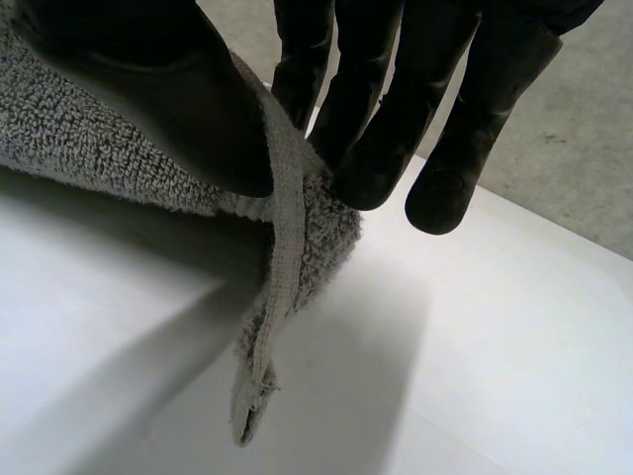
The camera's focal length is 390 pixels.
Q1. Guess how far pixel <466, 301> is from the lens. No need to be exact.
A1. 9 in

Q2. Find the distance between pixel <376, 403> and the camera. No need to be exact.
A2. 6 in

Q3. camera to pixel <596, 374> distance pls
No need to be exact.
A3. 9 in

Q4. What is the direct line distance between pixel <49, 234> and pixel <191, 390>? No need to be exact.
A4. 3 in

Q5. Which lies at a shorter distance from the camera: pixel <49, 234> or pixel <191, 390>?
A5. pixel <191, 390>

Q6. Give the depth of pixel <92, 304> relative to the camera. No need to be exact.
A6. 5 in

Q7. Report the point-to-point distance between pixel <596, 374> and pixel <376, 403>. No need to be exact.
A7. 6 in

